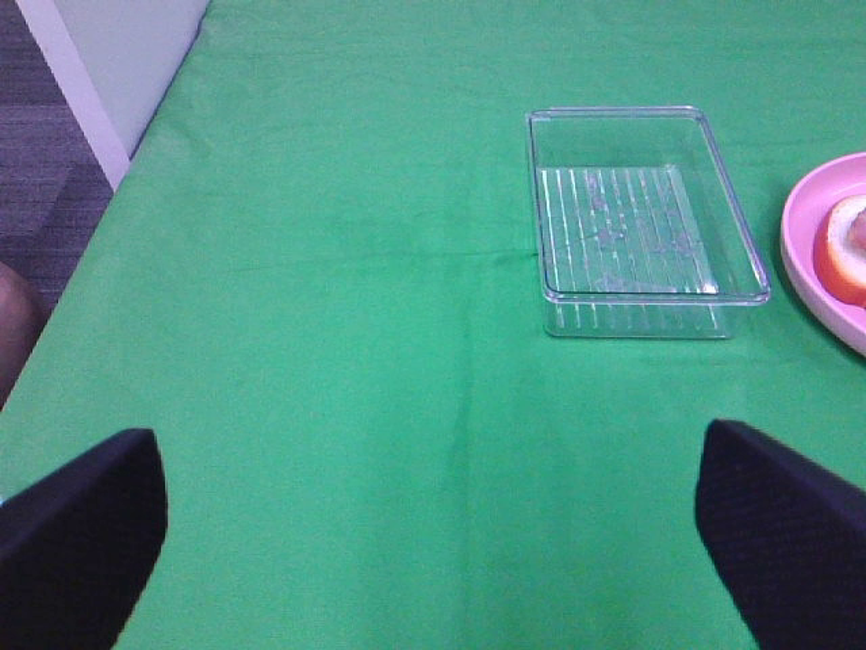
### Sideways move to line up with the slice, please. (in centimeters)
Right 28.0 centimeters

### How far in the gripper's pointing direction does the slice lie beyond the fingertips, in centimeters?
~32.9 centimeters

